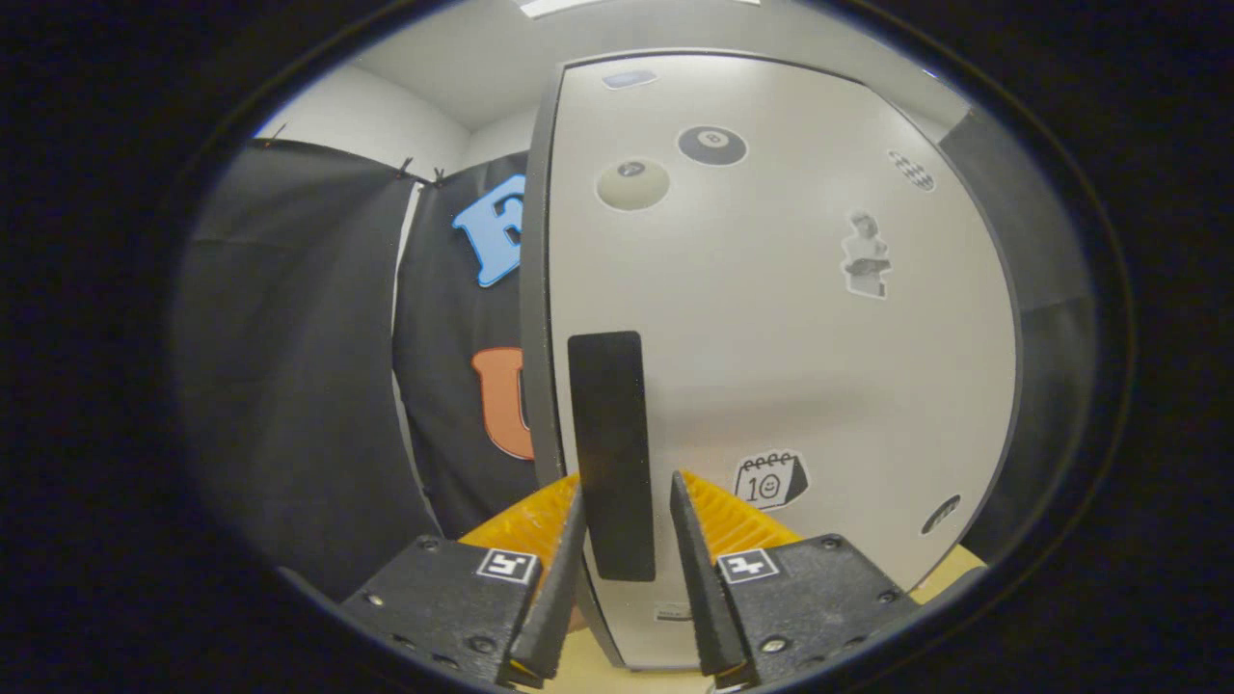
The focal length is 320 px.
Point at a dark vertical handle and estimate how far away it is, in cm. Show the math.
Pixel: (612, 453)
Opposite edges: (578, 460), (648, 455)
Apparent span = sqrt((648 - 578)**2 + (460 - 455)**2) = 70 px
True span ~ 2.8 cm
Distance = focal length * true span / apparent span = 320 * 2.8 / 70 = 12.8 cm
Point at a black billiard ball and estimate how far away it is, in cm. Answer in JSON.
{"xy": [711, 145], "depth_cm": 15.2}
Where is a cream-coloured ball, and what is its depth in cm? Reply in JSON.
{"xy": [632, 183], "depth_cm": 16.1}
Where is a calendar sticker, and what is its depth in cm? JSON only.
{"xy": [769, 479], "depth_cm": 14.7}
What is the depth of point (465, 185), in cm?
82.6
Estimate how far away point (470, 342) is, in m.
0.77
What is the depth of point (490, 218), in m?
0.78
